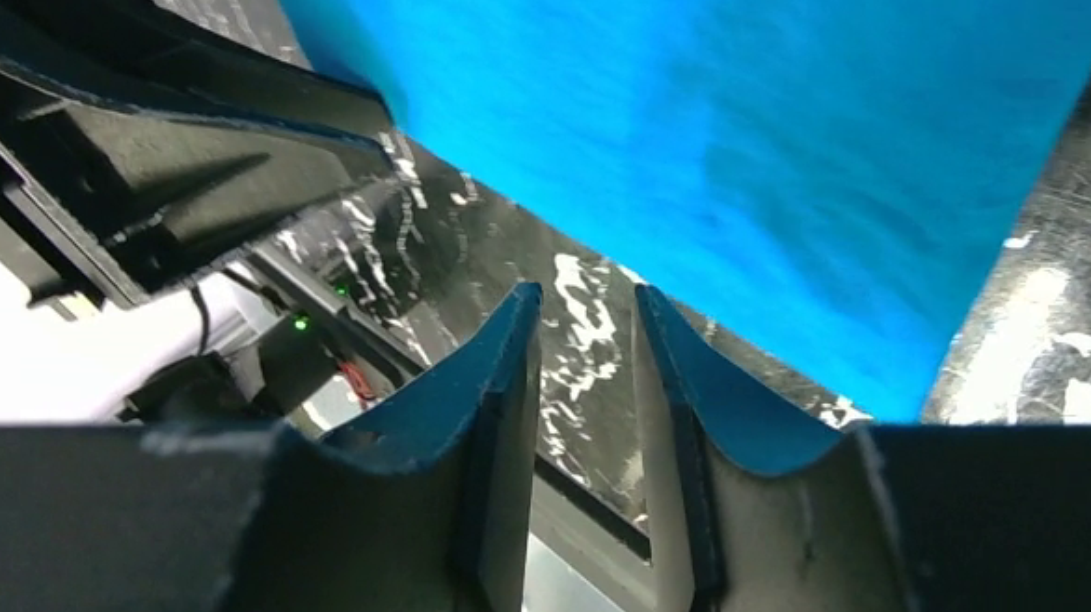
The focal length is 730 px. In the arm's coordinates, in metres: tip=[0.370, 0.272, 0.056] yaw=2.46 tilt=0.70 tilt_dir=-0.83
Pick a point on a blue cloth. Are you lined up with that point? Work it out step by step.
Blue cloth: pixel (762, 15)
Where the gripper would land if lowered vertically: (679, 206)
Error right in the image ~ 0.012 m
Error up in the image ~ 0.053 m
Image right, in the arm's axes = (cos(yaw), sin(yaw)) = (cos(2.46), sin(2.46)) = (-0.777, 0.630)
Image up, in the arm's axes = (-sin(yaw), cos(yaw)) = (-0.630, -0.777)
Move = error right * image right + error up * image up = 0.012 * (-0.777, 0.630) + 0.053 * (-0.630, -0.777) = (-0.043, -0.034) m
Goal = tip + move = (0.370, 0.272) + (-0.043, -0.034) = (0.327, 0.238) m
Distance to move = sqrt((-0.043)**2 + (-0.034)**2) = 0.055 m
Lined up (within 0.02 m)? 0.055 >= 0.02, so no
